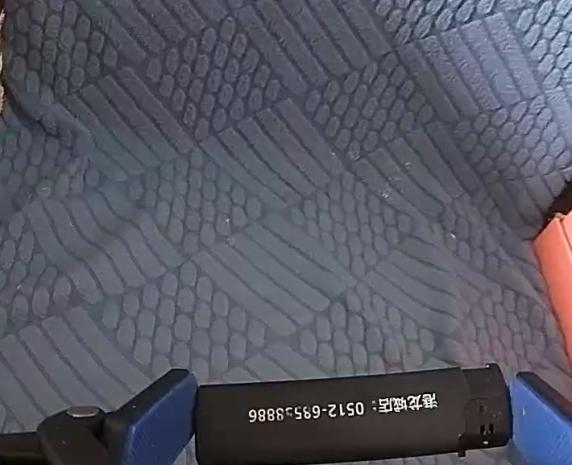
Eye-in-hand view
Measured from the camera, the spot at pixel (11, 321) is 256 mm away.
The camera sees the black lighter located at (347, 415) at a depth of 127 mm.
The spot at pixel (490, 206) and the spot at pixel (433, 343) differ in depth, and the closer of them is the spot at pixel (433, 343).
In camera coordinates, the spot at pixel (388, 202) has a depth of 362 mm.
